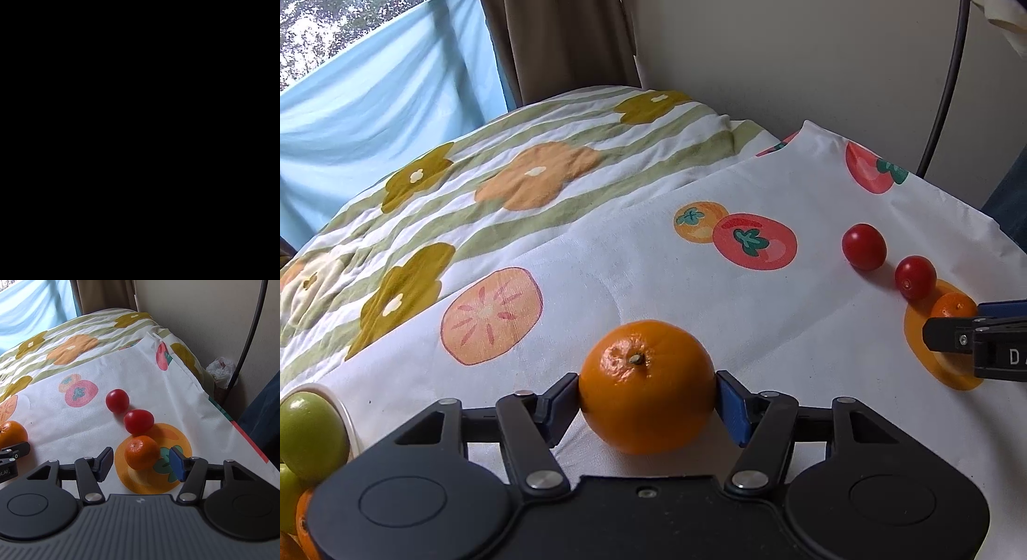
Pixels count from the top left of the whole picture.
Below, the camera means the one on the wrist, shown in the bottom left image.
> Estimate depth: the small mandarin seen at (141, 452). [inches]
5.7 inches
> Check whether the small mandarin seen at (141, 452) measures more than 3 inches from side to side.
No
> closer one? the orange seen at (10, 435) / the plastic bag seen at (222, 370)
The orange
